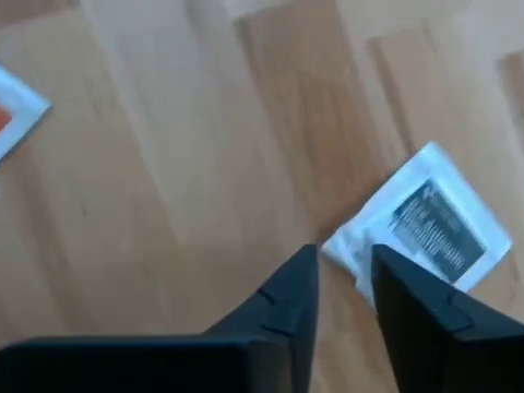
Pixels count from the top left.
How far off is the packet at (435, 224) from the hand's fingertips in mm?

46 millimeters.

